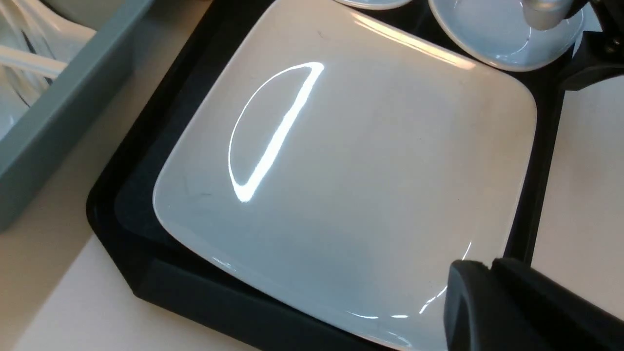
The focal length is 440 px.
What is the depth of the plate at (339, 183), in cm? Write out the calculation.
Physical span ≈ 24.3 cm
Edge pixels: (201, 104), (506, 237)
Span in pixels = sqrt((506 - 201)^2 + (237 - 104)^2) = 333 px
Distance = focal length * physical span / span in pixels = 440 * 24.3 / 333 = 32.1 cm
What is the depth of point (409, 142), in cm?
34.1
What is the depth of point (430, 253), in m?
0.309
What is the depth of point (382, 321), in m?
0.285
